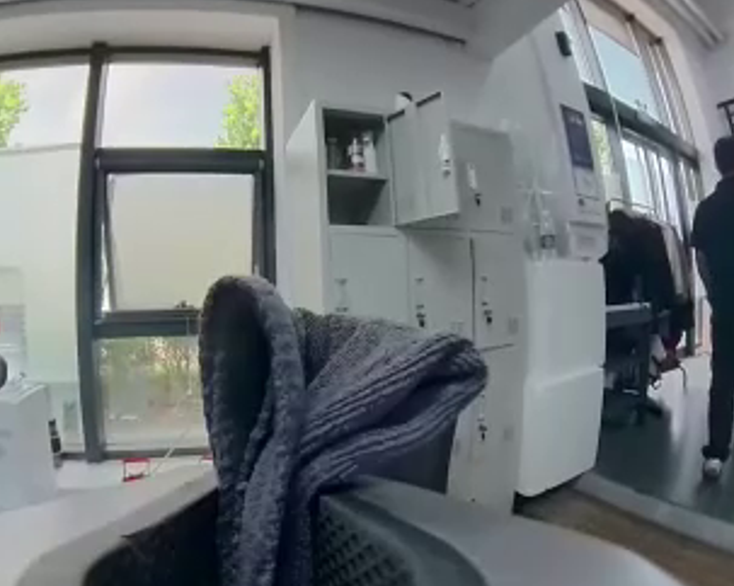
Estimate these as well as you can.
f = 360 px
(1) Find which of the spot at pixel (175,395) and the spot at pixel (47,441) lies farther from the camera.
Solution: The spot at pixel (175,395).
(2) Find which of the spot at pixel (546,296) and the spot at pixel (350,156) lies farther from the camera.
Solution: The spot at pixel (546,296).
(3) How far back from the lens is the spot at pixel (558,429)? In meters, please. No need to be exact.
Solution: Approx. 1.6 m.
